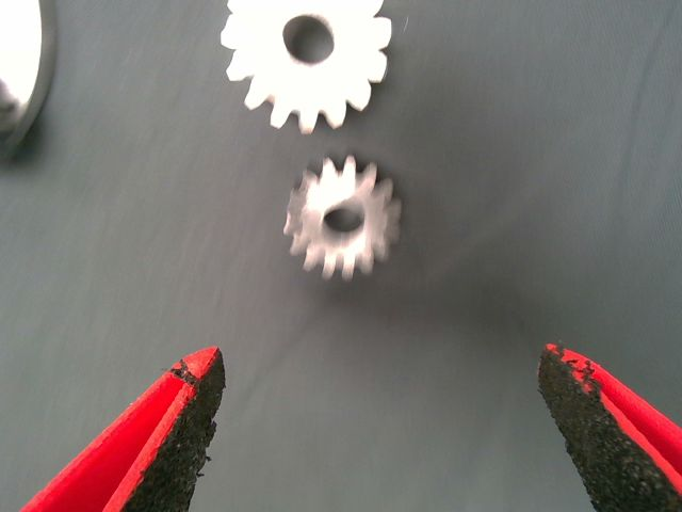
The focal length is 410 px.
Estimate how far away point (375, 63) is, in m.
0.129
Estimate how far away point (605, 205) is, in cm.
17.5
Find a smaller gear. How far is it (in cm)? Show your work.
Pixel: (342, 213)
Opposite edges: (288, 207), (398, 228)
Apparent size = √((398 - 288)² + (228 - 207)²) = 112 px
Actual size ≈ 4.2 cm
Distance from the camera = focal length × actual size / apparent size = 410 × 4.2 / 112 = 15.4 cm
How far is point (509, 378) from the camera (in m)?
0.213
